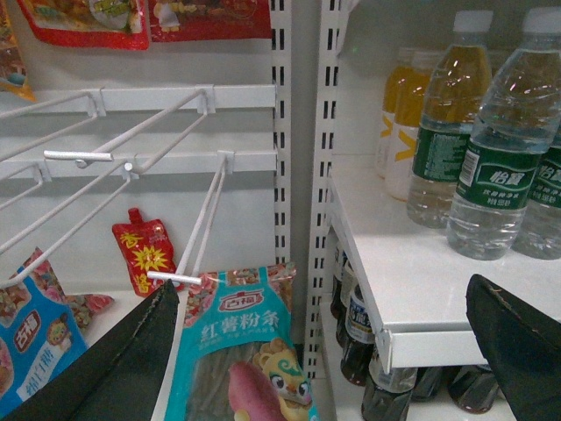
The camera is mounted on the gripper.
gripper lateral delta to the colourful pack at <238, 370>: 8 cm to the left
Vertical gripper aim correction toward the colourful pack at <238, 370> (wrist cam): down
